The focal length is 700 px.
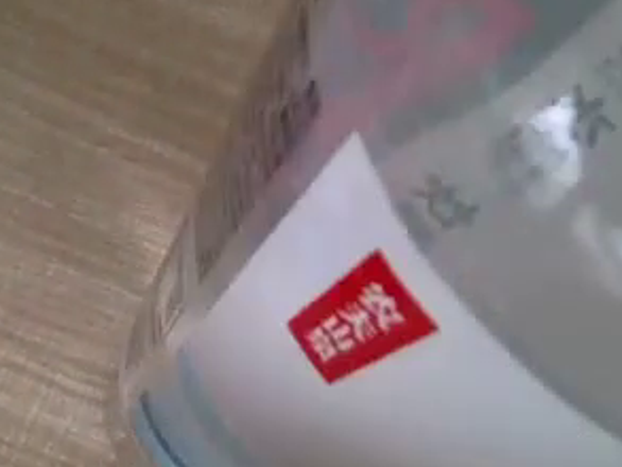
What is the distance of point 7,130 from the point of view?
0.200m

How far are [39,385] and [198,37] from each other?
0.126 metres

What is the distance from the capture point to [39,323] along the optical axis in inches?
7.21

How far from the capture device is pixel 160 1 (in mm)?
235

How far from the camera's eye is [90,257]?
19.5 cm

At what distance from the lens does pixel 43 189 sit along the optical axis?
7.78 inches

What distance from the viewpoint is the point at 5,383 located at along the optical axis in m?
0.174

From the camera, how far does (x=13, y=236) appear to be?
0.622 ft

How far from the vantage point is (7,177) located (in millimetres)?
195

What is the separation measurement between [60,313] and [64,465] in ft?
0.138

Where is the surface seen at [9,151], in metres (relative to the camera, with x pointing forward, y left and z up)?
(0.198, 0.090, 0.025)

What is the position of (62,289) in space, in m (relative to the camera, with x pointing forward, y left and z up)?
(0.189, 0.070, -0.016)

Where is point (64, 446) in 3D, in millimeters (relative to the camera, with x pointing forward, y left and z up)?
(173, 64, -57)

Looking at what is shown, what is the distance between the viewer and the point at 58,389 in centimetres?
17.8

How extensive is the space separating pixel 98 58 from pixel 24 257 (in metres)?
0.072

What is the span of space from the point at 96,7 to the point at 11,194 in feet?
0.240
